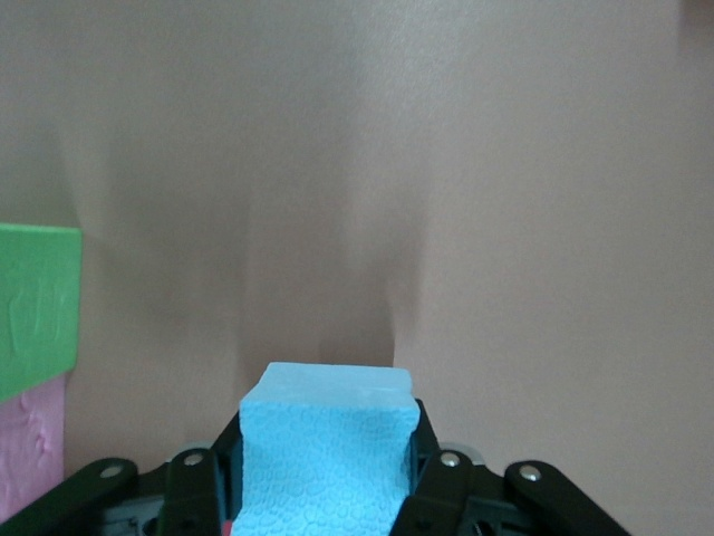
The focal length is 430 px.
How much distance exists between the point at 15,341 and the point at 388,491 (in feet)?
0.463

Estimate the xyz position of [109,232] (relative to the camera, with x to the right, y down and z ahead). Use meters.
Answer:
(-0.111, -0.018, 0.190)

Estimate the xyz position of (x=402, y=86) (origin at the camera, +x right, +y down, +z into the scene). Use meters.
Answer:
(0.019, -0.085, 0.197)

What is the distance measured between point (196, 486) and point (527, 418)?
0.166 m

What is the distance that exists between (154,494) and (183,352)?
9.5cm

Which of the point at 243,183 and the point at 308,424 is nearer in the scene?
the point at 308,424

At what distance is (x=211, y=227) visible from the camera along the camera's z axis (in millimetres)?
194

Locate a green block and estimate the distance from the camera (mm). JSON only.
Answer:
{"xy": [36, 304], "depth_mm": 163}

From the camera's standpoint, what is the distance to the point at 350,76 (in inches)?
7.69

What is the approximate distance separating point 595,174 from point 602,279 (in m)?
0.051

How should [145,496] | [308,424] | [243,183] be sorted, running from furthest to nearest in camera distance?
1. [243,183]
2. [308,424]
3. [145,496]

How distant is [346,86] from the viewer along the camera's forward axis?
0.195 meters

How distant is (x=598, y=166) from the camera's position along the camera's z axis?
20.7cm

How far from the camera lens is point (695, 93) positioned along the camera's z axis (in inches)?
8.25

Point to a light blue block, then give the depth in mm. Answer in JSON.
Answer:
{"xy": [326, 453], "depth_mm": 132}

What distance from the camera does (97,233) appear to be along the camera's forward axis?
0.189m

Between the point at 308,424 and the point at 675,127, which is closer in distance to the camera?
the point at 308,424

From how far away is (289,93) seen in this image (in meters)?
0.193

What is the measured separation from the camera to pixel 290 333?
19.9 cm

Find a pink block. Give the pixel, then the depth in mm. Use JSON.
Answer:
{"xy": [28, 447], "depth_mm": 173}
